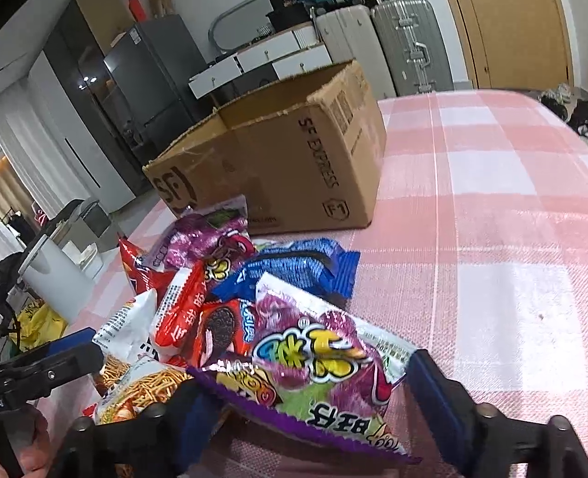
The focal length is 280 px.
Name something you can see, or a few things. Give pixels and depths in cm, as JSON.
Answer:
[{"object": "purple candy bag", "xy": [320, 368], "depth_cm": 10.0}, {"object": "cardboard box", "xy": [288, 156], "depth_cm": 20.6}, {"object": "red cookie pack", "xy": [224, 327], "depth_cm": 16.8}, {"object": "pink checked table", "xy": [514, 262], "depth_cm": 14.6}, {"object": "blue wafer pack", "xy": [302, 267], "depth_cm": 16.5}]

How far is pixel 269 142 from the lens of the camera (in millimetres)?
202

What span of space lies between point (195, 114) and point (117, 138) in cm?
136.0

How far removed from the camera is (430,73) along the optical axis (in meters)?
1.496

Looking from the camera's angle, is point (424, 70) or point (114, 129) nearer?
point (424, 70)

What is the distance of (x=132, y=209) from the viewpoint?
10.358 feet

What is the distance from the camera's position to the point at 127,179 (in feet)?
10.411

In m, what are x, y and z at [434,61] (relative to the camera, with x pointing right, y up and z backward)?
(0.872, 1.216, -1.424)

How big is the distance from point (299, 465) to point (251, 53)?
2270 millimetres

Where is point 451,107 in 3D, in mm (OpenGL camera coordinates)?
(241, 221, -366)

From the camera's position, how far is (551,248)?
5.43 inches

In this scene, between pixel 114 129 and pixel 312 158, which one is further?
pixel 114 129

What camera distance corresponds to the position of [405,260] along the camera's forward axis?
0.189 metres

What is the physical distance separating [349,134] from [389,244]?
8.9 centimetres

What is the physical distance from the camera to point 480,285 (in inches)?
5.82

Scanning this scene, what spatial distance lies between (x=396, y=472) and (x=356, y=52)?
2.076 m

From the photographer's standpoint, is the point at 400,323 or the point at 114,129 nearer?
the point at 400,323

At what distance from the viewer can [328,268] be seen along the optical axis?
0.169 m
